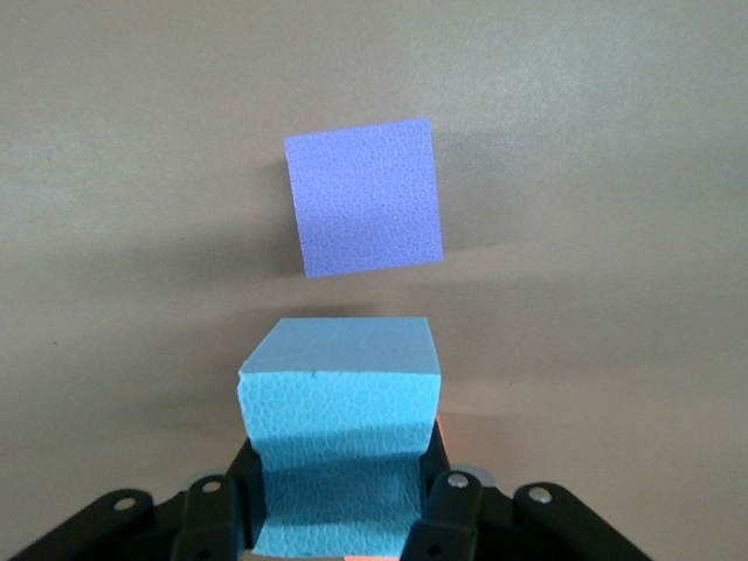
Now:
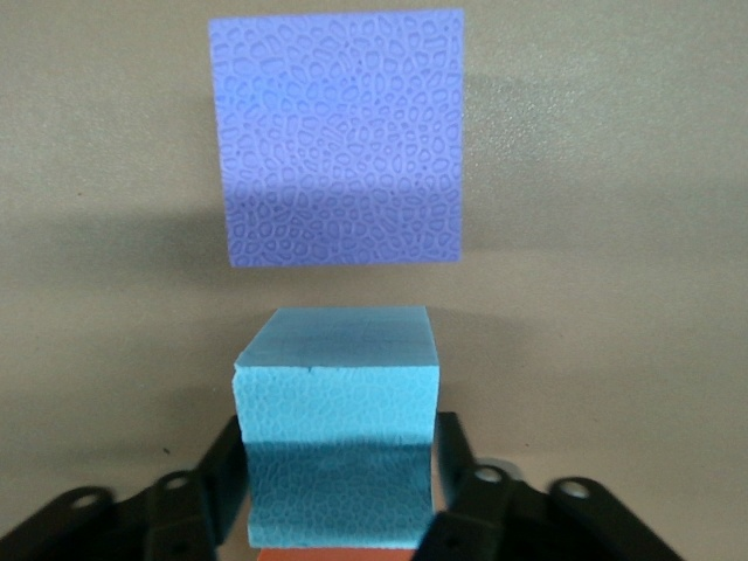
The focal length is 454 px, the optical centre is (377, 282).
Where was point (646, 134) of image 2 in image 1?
[566, 159]
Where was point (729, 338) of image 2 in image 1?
[644, 293]
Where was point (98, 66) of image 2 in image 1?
[188, 151]
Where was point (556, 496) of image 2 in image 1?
on the gripper
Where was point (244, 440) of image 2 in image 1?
moved
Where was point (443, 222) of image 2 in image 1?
[430, 238]
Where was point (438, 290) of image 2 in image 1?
[435, 280]
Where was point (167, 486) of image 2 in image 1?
on the gripper
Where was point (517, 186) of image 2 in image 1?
[481, 203]
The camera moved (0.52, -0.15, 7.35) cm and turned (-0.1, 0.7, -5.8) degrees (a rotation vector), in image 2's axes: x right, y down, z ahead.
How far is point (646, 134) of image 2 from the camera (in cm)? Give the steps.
Same point in image 1: (566, 159)
Lens distortion: small
With the camera's turn undone = (566, 159) rotated by (0.1, -0.7, 5.8) degrees = (571, 178)
Shift in x = 571 - 646 = -75 px
Pixels from centre = 571 - 377 = 194 px
Depth = (focal length · move right - pixels from centre · move ahead) / shift = (454 · 0.52 - 194 · 7.35) / (-75) = (236.08 - 1425.9) / (-75) = -1189.82 / (-75) = 15.9 cm
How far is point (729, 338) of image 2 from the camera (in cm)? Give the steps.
Same point in image 1: (644, 293)
Lens distortion: small
With the camera's turn undone = (644, 293) rotated by (0.1, -0.7, 5.8) degrees = (634, 319)
Shift in x = 634 - 729 = -95 px
Pixels from centre = 634 - 377 = 257 px
Depth = (focal length · move right - pixels from centre · move ahead) / shift = (454 · 0.52 - 257 · 7.35) / (-95) = (236.08 - 1888.95) / (-95) = -1652.87 / (-95) = 17.4 cm
